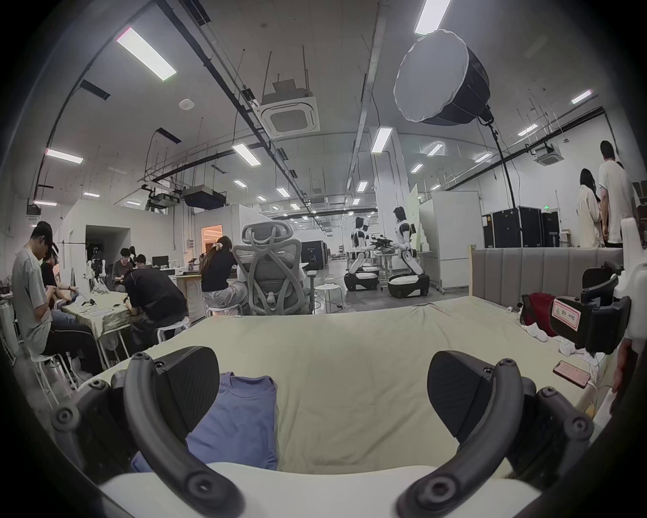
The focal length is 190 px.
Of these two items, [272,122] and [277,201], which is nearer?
[272,122]

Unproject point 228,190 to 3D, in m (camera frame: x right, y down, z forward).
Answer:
(-3.925, -2.869, 6.966)

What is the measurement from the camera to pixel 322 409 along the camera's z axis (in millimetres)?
410

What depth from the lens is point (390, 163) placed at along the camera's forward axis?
566.1 cm

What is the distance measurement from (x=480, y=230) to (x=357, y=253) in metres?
2.565

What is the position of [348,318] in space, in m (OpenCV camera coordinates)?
(0.145, 0.353, 1.104)

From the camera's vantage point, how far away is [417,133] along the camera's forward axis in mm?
5378

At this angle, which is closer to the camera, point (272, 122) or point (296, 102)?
point (296, 102)

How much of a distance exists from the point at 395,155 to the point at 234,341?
673.3 cm

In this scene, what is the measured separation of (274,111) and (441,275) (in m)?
3.934

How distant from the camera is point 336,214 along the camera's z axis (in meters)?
7.824

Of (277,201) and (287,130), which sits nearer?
(287,130)

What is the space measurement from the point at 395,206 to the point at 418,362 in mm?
5928

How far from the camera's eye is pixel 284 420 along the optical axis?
0.366 m

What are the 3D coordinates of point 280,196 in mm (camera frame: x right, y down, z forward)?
(-1864, -2722, 7898)

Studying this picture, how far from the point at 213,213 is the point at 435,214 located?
7318 millimetres

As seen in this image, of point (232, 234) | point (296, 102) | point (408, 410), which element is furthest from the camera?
point (232, 234)

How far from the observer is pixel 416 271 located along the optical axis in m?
3.035

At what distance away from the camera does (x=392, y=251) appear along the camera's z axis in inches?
141.64

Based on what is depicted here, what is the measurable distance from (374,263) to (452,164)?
6.143m

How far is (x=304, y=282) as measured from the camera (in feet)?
5.352

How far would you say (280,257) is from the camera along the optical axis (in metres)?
1.327

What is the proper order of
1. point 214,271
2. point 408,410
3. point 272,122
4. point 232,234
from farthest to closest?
point 232,234
point 272,122
point 214,271
point 408,410
